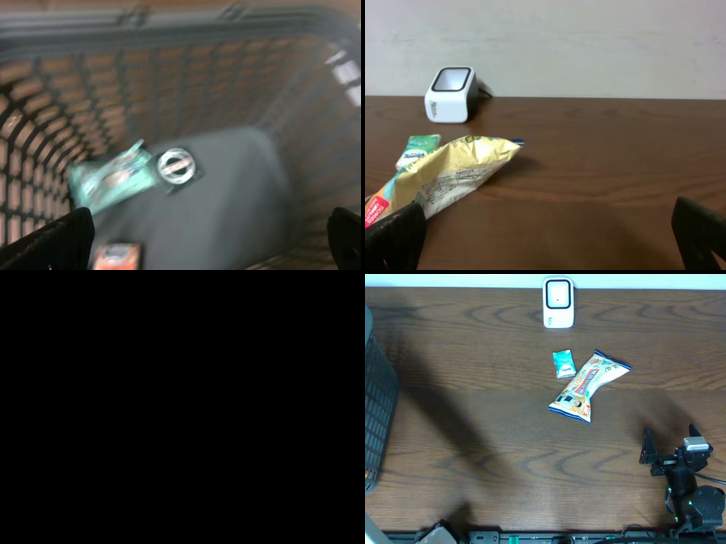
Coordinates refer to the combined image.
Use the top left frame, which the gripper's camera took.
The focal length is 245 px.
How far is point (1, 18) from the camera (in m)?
0.197
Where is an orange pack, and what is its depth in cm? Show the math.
Location: (117, 254)
Opposite edges: (96, 256), (140, 256)
Apparent span = 140 - 96 = 44 px
True span: about 6.0 cm
Distance = focal length * true span / apparent span = 245 * 6.0 / 44 = 33.4 cm
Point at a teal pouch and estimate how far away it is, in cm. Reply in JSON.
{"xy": [110, 178], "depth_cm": 35.6}
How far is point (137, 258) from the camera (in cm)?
33.9
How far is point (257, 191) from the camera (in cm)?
43.3
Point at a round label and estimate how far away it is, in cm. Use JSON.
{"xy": [175, 165], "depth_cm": 39.0}
